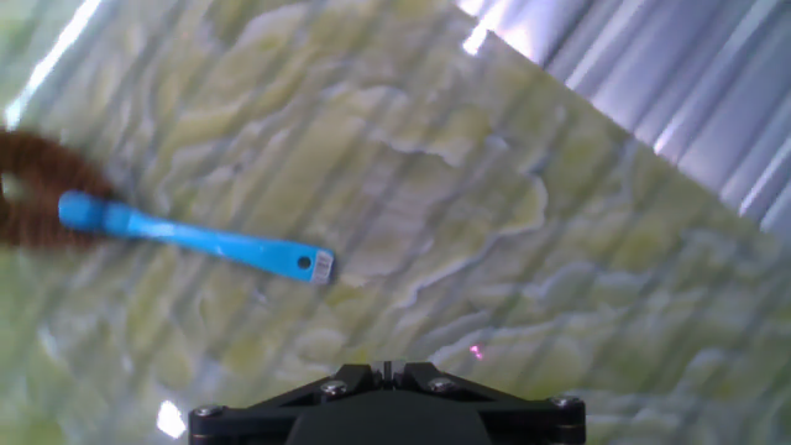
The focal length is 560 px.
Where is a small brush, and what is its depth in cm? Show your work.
Pixel: (300, 261)
Edge pixels: (58, 206), (330, 270)
Size in the image = √((330 - 58)² + (270 - 206)²) = 279 px
Real size ≈ 18.4 cm
Depth = focal length × real size / size in the image = 560 × 18.4 / 279 = 36.9 cm
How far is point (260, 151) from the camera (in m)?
0.409
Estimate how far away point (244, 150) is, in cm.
40.9
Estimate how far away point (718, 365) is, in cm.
41.8
